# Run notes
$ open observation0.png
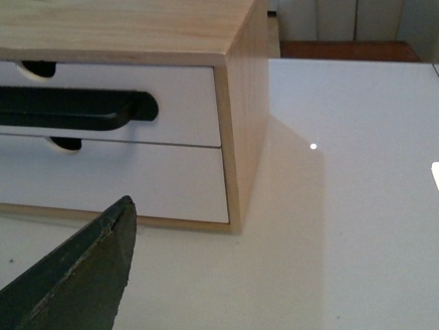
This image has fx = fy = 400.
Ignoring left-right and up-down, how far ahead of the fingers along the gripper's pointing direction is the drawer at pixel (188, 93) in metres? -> Roughly 0.232 metres ahead of the tips.
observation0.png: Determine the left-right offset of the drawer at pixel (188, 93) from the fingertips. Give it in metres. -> Estimate: 0.076 metres to the left.
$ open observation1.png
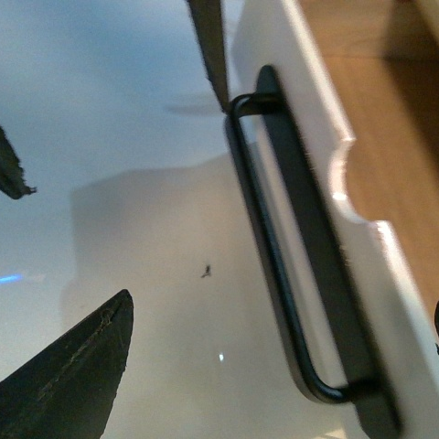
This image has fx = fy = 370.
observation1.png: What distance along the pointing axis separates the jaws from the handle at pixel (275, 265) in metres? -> 0.060 metres or so.
